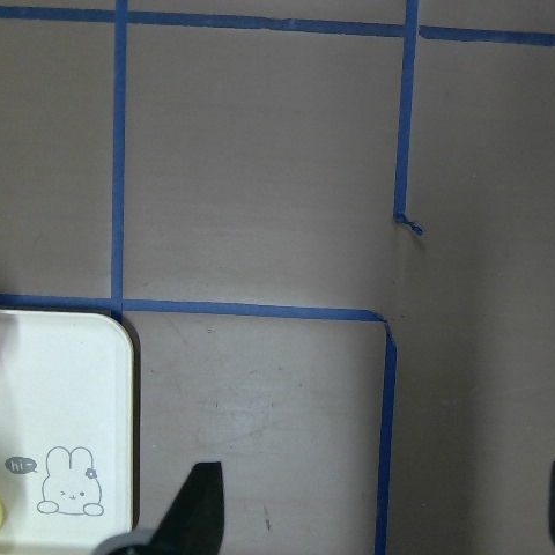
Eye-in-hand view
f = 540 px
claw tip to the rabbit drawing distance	43 centimeters
